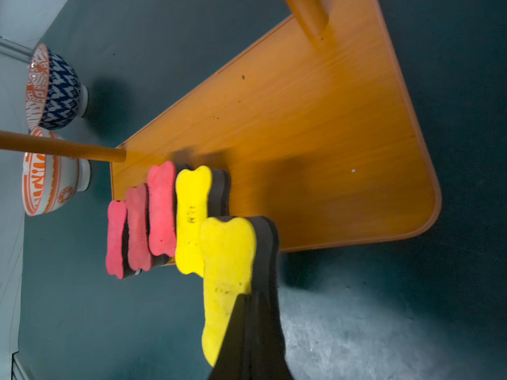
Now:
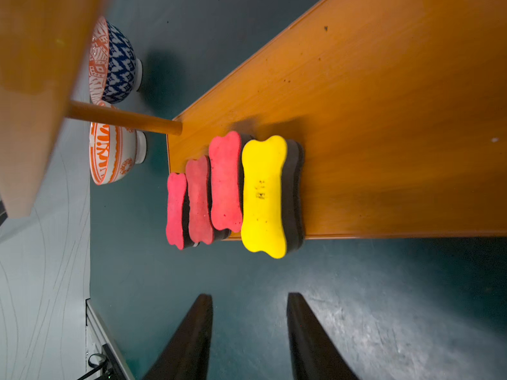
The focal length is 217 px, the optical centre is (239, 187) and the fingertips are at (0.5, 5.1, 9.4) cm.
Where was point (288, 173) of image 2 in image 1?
[215, 199]
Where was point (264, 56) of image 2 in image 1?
[197, 95]
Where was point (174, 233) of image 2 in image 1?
[113, 262]
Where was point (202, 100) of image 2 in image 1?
[144, 130]
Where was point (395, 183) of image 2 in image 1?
[294, 205]
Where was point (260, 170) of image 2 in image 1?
[190, 197]
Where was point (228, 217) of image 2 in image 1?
[164, 242]
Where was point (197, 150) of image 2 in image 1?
[140, 178]
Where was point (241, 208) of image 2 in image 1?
[175, 233]
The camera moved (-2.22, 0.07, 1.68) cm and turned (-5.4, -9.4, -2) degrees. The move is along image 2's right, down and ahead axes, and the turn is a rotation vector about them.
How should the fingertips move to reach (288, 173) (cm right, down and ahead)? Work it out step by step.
In image 1: (215, 199)
Lens distortion: small
Without the rotation = (215, 199) rotated by (5.4, 9.4, 2) degrees = (251, 178)
Shift in x = 251 − 288 = -37 px
Pixels from centre = 251 − 239 = 12 px
Depth = (focal length × move right − pixels from centre × move ahead) / shift = (217 × (-2.22) − 12 × 1.68) / (-37) = (-481.74 − 20.16) / (-37) = -501.9 / (-37) = 13.6 cm
Right of the camera = (x − centre x) × depth / focal length = (288 − 239) × 13.6 / 217 = 3.1 cm
Down from the camera = (y − centre y) × depth / focal length = (173 − 187) × 13.6 / 217 = -0.9 cm
From the fingertips = (right, down, depth) − fingertips = (3.1, -0.9, 13.6) − (0.5, 5.1, 9.4) = (2.6, -6.0, 4.2) cm
Between the fingers? no
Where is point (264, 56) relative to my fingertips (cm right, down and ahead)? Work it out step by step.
In image 1: (197, 95)
Lens distortion: small
Without the rotation = (197, 95) rotated by (5.4, 9.4, 2) degrees = (236, 71)
Shift in x = 236 − 264 = -28 px
Pixels from centre = 236 − 239 = -3 px
Depth = (focal length × move right − pixels from centre × move ahead) / shift = (217 × (-2.22) − (-3) × 1.68) / (-28) = (-481.74 − (-5.04)) / (-28) = -476.7 / (-28) = 17.0 cm
Right of the camera ≈ 1.9 cm
Down from the camera ≈ -9.6 cm
From the fingertips = (right, down, depth) − fingertips = (1.9, -9.6, 17.0) − (0.5, 5.1, 9.4) = (1.4, -14.7, 7.6) cm
Between the fingers? no
